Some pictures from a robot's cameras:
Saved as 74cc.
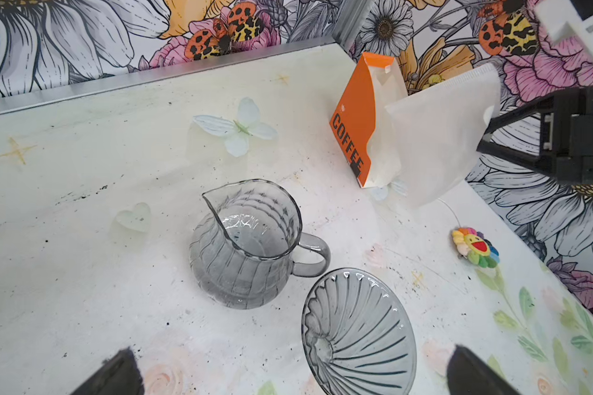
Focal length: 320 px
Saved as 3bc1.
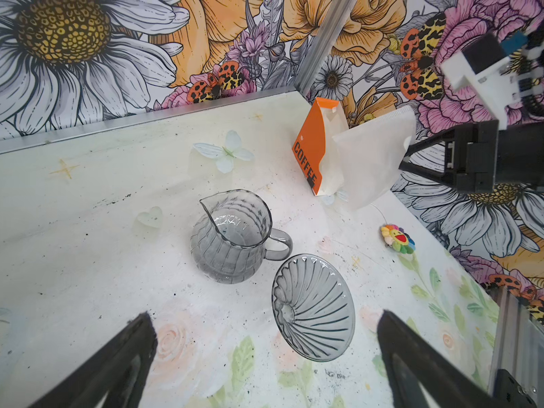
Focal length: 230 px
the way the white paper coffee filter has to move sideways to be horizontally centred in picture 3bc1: left.
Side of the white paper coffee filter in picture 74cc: right.
